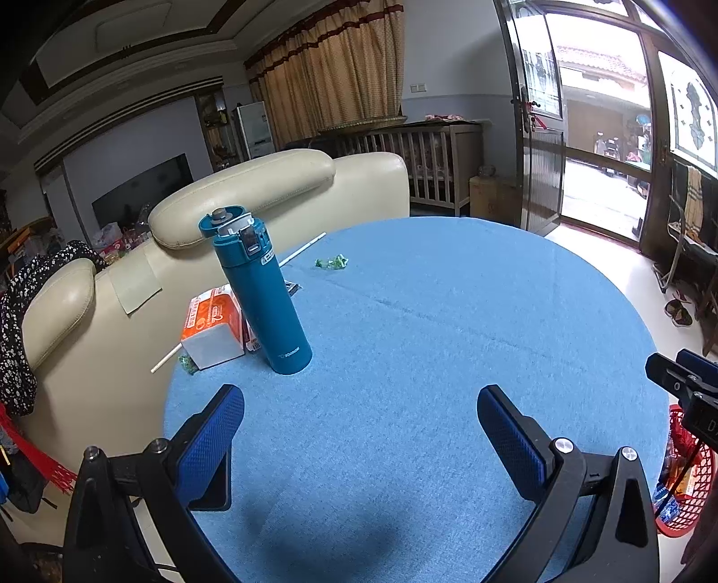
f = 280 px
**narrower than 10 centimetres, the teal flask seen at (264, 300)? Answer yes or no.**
Yes

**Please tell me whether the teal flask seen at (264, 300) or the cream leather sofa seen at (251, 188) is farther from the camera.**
cream leather sofa

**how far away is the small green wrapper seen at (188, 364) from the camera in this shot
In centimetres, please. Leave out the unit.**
40.7

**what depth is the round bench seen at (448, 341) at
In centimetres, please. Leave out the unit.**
37.4

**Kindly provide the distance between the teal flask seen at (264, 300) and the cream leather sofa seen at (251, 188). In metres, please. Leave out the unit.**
0.412

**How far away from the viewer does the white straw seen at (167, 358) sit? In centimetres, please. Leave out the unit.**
43.6

